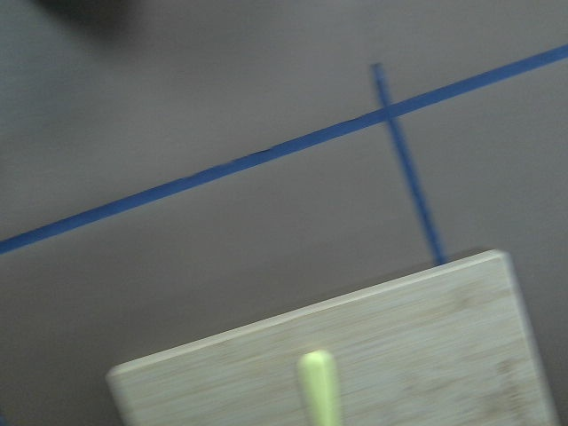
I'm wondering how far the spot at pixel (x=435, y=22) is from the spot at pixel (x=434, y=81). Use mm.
About 45 millimetres.
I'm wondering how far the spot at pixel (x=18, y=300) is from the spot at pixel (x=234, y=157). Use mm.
About 214 millimetres.
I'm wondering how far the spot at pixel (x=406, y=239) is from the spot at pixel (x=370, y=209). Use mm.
About 38 millimetres.
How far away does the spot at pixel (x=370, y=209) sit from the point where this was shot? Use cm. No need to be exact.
About 33 centimetres.
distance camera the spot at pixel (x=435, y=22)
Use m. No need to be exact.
About 0.32 metres.
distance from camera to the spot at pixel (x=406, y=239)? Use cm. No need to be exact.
About 34 centimetres.
